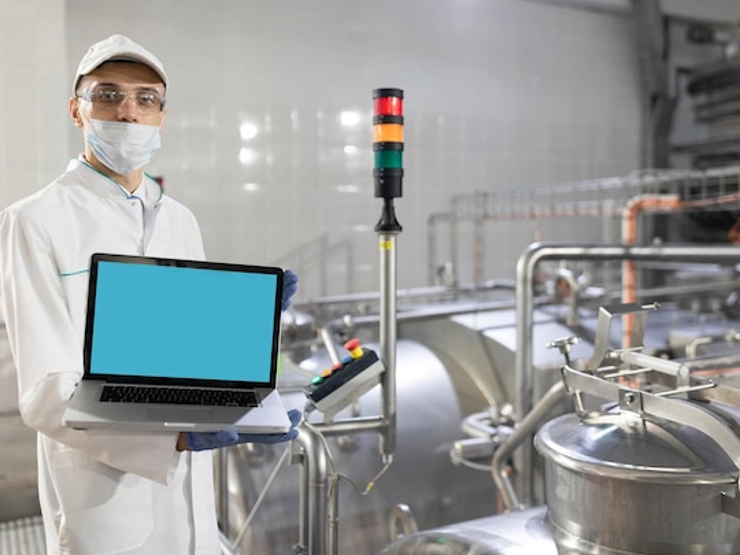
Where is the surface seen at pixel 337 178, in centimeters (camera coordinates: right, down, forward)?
(-15, -46, 348)

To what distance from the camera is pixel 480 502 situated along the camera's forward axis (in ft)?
7.29

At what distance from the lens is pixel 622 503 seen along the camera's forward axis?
40.9 inches

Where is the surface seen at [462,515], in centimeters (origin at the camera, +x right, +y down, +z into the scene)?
(28, 71, 220)

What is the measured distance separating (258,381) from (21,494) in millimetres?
2038

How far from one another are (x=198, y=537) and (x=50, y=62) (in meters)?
2.09

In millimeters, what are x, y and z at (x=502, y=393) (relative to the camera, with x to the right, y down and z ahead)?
(416, 366, 2320)

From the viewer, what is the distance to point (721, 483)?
0.99m

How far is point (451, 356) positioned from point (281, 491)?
83cm

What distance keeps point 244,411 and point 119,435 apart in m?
0.18

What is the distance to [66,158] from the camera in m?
2.75

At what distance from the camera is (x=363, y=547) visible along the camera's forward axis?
2024mm

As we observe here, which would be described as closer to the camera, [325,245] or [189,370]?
[189,370]

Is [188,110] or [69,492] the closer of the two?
[69,492]

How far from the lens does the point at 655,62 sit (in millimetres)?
4227

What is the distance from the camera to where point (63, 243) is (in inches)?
42.5

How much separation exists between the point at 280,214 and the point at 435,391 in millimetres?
1359

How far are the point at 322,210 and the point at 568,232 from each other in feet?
4.97

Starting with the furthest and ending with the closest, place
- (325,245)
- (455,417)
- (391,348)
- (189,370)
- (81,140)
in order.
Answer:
1. (325,245)
2. (81,140)
3. (455,417)
4. (391,348)
5. (189,370)

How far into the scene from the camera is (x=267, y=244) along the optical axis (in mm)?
3350

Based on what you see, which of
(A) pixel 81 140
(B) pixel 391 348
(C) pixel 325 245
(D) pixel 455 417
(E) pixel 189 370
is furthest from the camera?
(C) pixel 325 245

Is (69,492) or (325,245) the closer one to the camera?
(69,492)

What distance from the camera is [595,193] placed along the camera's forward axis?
422 cm
